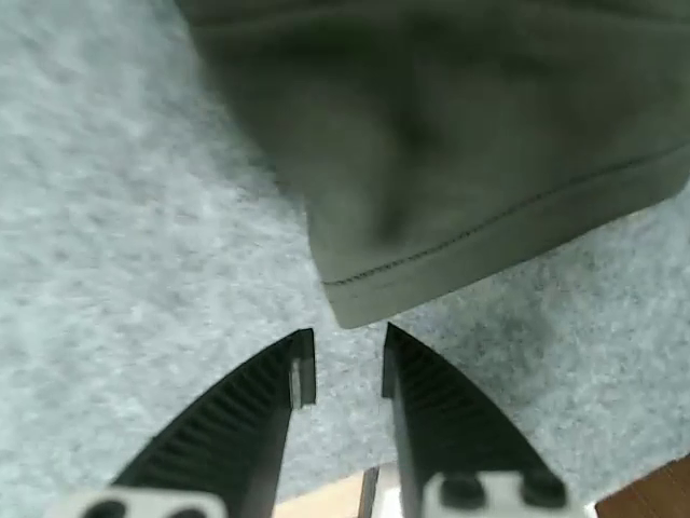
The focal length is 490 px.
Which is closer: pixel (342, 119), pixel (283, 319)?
pixel (342, 119)
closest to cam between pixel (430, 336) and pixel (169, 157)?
pixel (169, 157)
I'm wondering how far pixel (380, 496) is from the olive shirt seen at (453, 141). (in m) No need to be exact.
about 0.16 m
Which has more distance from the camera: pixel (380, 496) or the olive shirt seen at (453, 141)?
pixel (380, 496)
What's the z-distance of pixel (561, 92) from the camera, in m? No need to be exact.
about 0.13 m
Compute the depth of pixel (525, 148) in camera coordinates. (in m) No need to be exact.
about 0.14 m
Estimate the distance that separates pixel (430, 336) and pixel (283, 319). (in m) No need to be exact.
about 0.05 m
